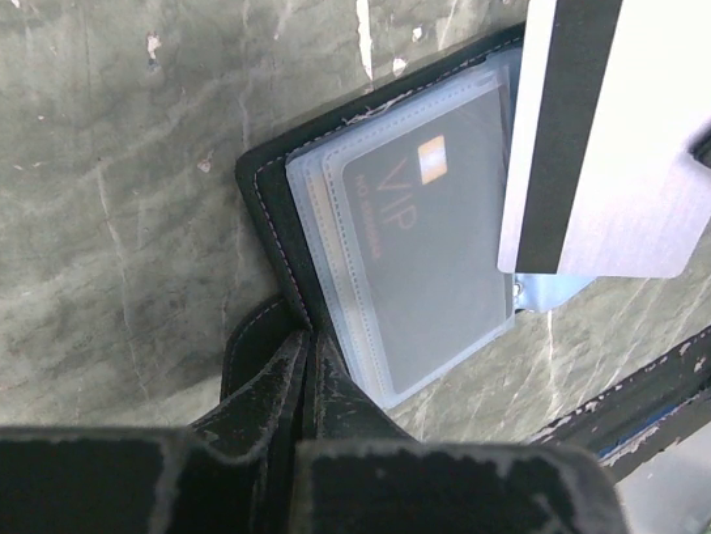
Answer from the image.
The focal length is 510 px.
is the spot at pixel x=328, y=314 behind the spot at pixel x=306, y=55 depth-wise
yes
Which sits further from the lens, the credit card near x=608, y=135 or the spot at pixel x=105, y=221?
credit card near x=608, y=135
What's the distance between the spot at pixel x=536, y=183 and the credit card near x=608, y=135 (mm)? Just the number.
21
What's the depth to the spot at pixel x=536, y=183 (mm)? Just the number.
144
